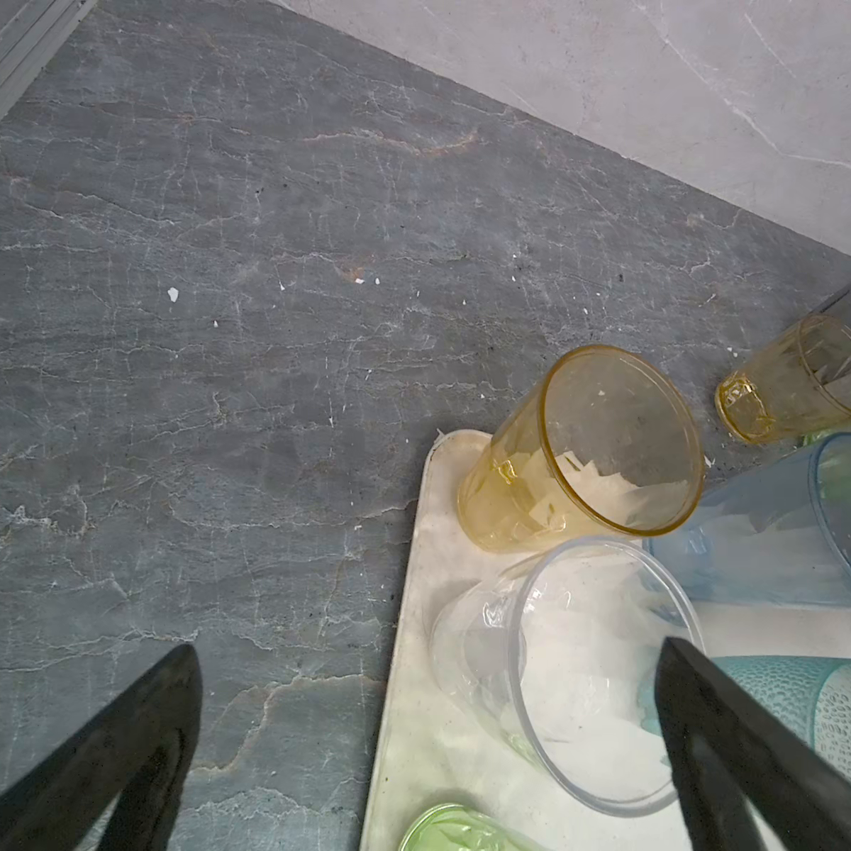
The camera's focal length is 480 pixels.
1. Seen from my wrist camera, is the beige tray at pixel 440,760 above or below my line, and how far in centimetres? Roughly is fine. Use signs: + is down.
20
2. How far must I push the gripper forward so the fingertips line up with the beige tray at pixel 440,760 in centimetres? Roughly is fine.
9
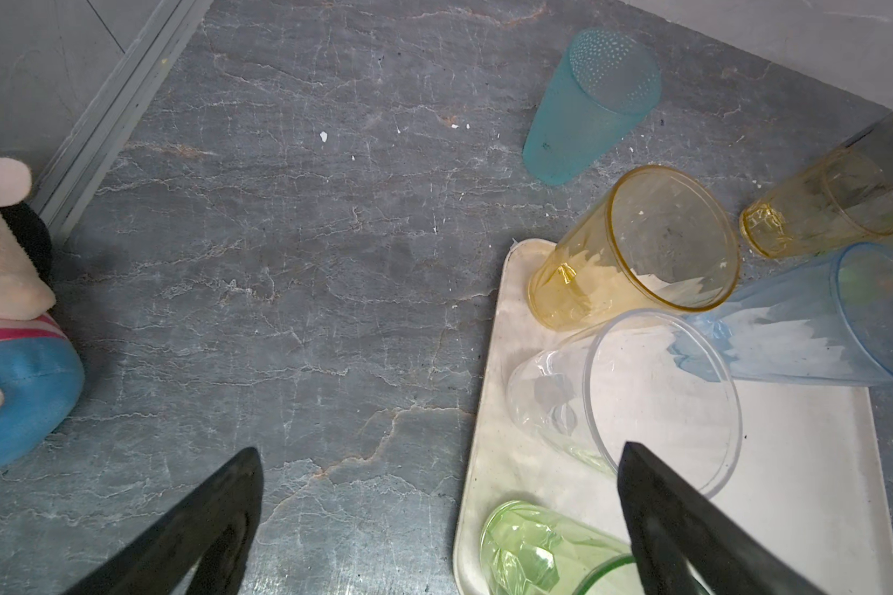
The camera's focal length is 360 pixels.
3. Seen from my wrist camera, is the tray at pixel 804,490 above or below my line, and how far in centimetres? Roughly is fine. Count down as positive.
22
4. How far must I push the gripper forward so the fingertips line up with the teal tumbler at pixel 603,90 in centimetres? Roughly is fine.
23
